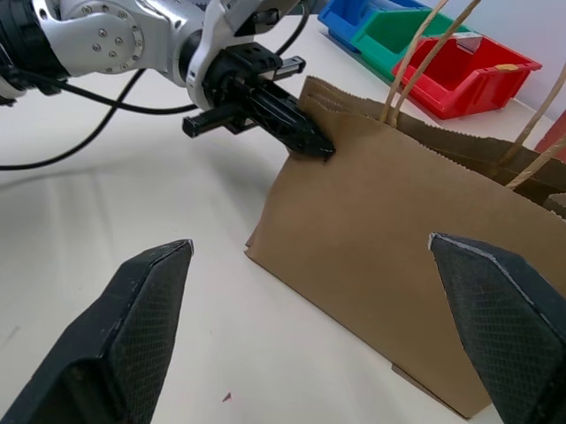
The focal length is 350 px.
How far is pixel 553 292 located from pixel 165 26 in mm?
279

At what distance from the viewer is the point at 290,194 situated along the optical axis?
0.254 meters

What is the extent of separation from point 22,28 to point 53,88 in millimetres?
43

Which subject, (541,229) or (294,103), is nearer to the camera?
(541,229)

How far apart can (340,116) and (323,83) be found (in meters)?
0.026

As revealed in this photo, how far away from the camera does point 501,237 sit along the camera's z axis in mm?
182

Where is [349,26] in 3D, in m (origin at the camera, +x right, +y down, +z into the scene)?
(0.124, -0.340, 0.626)

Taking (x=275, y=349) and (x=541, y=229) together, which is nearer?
(x=541, y=229)

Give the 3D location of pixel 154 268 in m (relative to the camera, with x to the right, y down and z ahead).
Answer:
(-0.028, 0.012, 0.076)

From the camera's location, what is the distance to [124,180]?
1.077 feet

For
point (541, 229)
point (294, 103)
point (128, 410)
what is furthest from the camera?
point (294, 103)

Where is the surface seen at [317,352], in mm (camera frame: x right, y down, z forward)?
(26, 100, 249)

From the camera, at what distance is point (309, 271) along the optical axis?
10.36 inches

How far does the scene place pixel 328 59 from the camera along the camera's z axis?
0.622m

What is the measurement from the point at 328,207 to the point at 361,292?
65 mm

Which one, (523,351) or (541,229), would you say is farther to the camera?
(541,229)

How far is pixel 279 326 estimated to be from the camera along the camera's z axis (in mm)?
259

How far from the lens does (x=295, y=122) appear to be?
0.229 metres

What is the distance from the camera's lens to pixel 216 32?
0.231m

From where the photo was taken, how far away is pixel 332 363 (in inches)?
9.68

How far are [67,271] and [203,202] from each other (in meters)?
0.124

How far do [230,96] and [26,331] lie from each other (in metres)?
0.213

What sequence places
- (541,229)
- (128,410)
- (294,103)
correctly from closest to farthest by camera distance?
(128,410), (541,229), (294,103)
